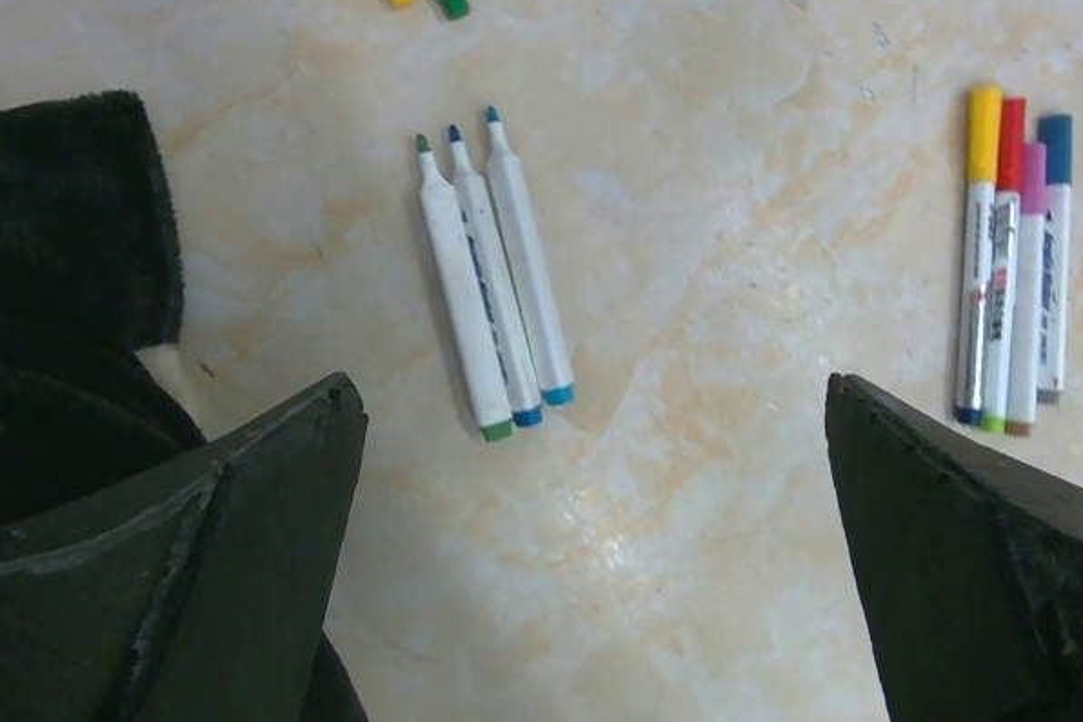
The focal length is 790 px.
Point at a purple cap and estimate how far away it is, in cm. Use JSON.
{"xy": [1033, 168], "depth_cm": 32.4}
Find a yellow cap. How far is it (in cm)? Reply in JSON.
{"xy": [985, 95], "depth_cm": 31.9}
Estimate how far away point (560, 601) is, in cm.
29.5
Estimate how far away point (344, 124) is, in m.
0.28
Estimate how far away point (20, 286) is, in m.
0.25
